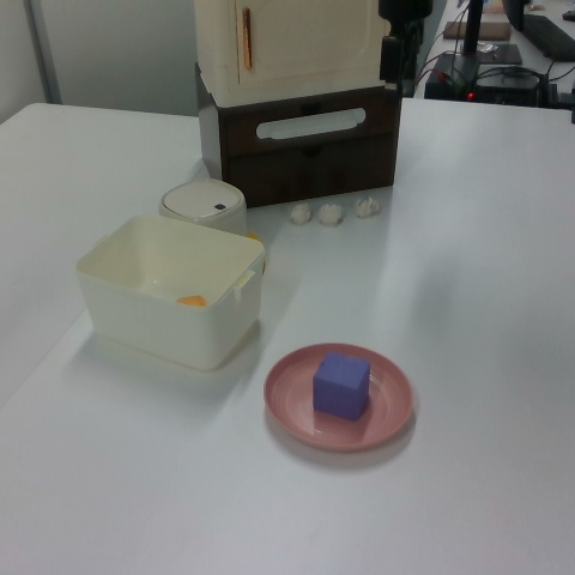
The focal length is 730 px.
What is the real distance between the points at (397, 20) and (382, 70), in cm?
6.7
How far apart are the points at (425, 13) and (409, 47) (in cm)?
4.9
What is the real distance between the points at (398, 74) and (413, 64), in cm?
11.7
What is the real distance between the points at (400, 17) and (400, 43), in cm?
3.9
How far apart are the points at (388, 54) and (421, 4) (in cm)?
7.6
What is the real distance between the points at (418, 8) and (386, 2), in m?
0.04
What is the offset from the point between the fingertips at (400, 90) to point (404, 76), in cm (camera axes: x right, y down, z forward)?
1.3, -3.0, 2.9
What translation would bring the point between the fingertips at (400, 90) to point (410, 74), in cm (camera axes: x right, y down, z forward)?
2.1, -3.1, 2.4
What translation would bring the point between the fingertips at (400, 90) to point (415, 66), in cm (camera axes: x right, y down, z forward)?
2.5, -4.0, 1.3
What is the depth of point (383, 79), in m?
1.03
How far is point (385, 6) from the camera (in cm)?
100.9
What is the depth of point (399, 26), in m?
1.01
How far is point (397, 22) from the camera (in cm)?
100.9
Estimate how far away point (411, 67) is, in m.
1.12
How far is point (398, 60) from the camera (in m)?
1.01
